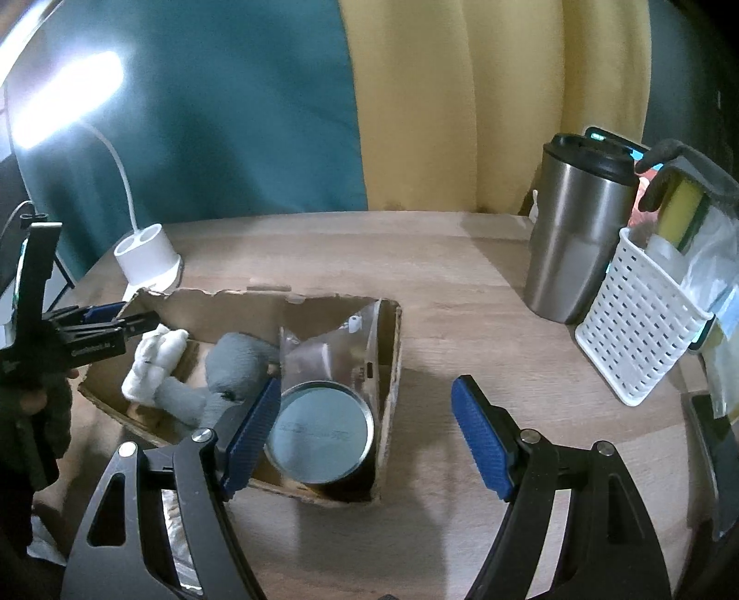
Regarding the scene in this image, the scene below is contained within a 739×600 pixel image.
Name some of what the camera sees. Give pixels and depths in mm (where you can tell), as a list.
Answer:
- white perforated basket (642, 319)
- crinkled wrapper (176, 531)
- torn cardboard box (324, 305): 186 mm
- grey plush toy (231, 369): 175 mm
- steel tumbler (578, 231): 165 mm
- metal lid (319, 429): 125 mm

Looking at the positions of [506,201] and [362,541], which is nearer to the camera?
[362,541]

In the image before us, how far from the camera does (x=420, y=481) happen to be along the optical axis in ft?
0.508

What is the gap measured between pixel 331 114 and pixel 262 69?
11.8 cm

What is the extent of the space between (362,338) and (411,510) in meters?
0.115

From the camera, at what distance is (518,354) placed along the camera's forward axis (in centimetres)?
21.4

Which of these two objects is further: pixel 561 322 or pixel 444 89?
pixel 444 89

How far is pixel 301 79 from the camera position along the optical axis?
0.269 meters

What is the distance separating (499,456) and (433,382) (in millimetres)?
142

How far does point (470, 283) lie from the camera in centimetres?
28.2

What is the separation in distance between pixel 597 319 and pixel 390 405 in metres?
0.190

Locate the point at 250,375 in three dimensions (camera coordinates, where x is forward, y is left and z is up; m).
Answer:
(0.179, 0.080, -0.050)

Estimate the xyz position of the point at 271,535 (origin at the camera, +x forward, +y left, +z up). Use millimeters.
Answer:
(131, 61, -151)

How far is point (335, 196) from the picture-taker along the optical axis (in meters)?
0.408

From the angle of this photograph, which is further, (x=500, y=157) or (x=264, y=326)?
(x=500, y=157)

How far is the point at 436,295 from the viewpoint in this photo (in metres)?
0.275

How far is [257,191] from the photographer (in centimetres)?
41.0

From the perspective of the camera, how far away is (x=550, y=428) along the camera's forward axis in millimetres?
163
